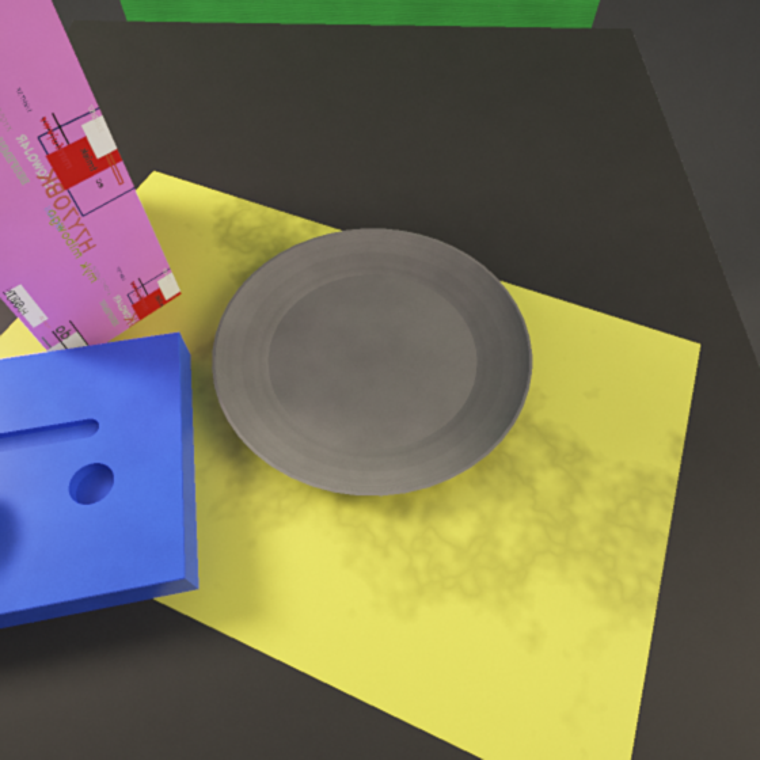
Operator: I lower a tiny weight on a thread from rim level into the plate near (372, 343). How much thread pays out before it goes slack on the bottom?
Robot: Around 1.1 centimeters
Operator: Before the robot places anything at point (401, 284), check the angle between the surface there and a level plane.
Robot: Around 1°
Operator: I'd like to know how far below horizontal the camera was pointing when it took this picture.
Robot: Around 59°
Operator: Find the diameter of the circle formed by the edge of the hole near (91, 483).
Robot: Around 2.1 centimeters
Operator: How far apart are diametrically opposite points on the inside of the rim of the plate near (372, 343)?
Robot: Around 18.0 centimeters
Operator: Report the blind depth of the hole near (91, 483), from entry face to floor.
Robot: Around 0.8 centimeters
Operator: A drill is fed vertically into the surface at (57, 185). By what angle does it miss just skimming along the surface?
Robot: Around 0°
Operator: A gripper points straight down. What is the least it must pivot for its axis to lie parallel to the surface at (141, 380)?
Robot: Around 90°
